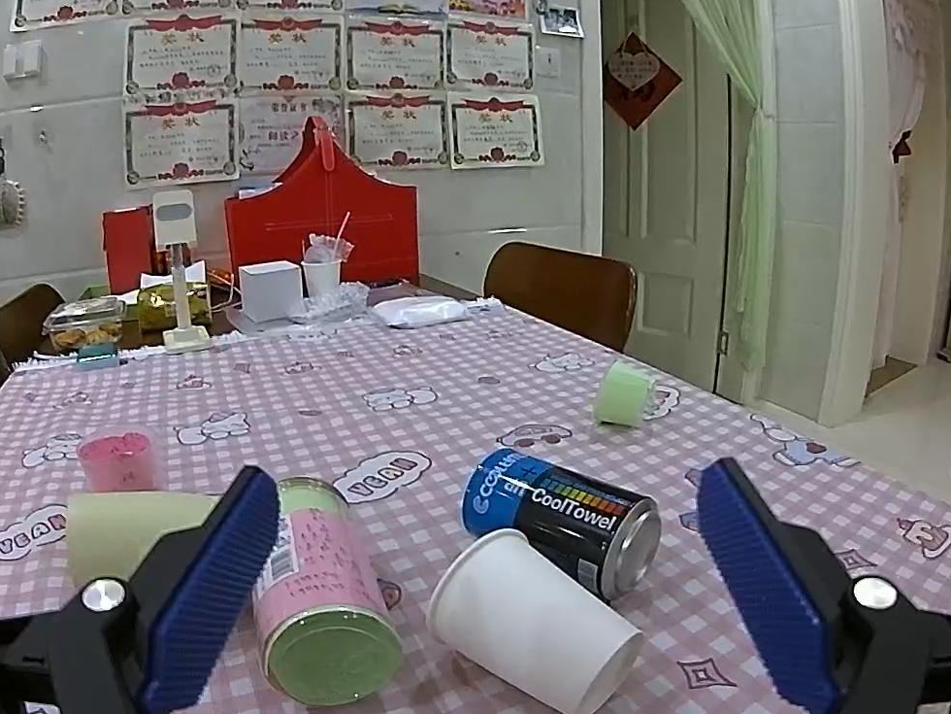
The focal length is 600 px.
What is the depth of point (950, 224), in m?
2.559
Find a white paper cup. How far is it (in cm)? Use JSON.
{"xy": [535, 622], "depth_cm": 24.0}
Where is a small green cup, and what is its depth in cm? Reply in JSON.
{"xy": [624, 393], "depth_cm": 54.0}
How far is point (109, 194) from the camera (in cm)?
114.8
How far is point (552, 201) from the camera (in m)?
1.707
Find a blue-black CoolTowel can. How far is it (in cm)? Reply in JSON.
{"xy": [564, 520], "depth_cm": 32.1}
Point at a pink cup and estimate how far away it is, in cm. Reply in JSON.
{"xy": [119, 461], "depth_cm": 35.0}
